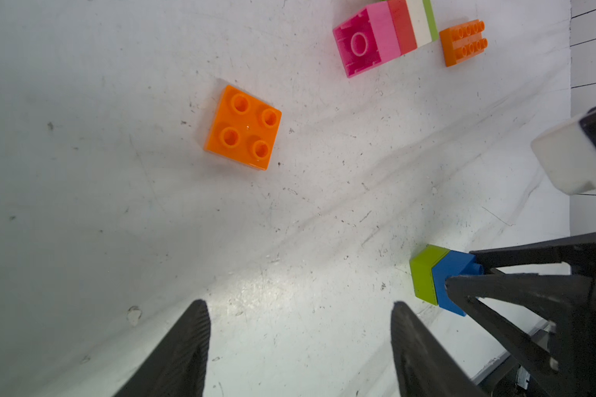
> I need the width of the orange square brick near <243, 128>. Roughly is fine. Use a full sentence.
A gripper closing on the orange square brick near <243, 128> needs an opening of about 3 centimeters.
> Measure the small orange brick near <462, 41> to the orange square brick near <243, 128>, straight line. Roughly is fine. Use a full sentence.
The Euclidean distance from the small orange brick near <462, 41> to the orange square brick near <243, 128> measures 24 centimeters.
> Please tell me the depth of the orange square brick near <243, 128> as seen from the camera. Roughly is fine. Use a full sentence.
The picture puts the orange square brick near <243, 128> at a depth of 13 centimeters.
